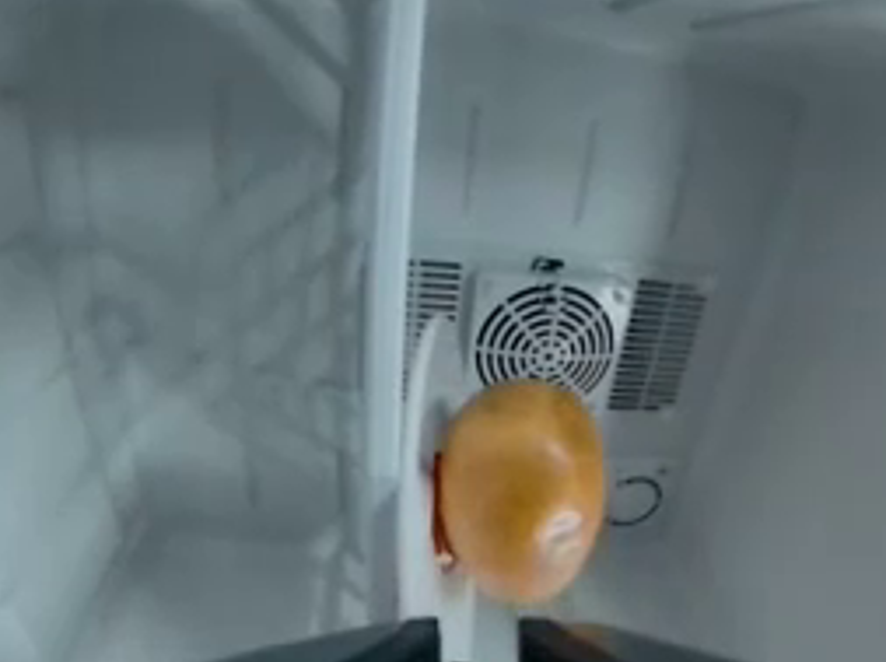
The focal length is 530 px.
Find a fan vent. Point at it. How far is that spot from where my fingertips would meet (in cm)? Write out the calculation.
Where the fingertips would meet: pixel (525, 608), depth ≈ 11.0 cm
Fan vent: pixel (548, 331), depth ≈ 29.5 cm
Ahead = object depth − fingertip depth = 29.5 − 11.0 = 18.5 cm
Right of the fingertips ≈ 2.5 cm
Down from the fingertips ≈ -7.3 cm
Total distance = √(ahead² + right² + down²) = √(18.5² + 2.5² + (-7.3)²) = 20.0 cm
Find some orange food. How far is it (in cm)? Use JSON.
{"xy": [527, 467], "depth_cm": 15.4}
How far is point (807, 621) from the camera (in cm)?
24.8
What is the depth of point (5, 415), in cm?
17.9
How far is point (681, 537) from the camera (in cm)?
37.6
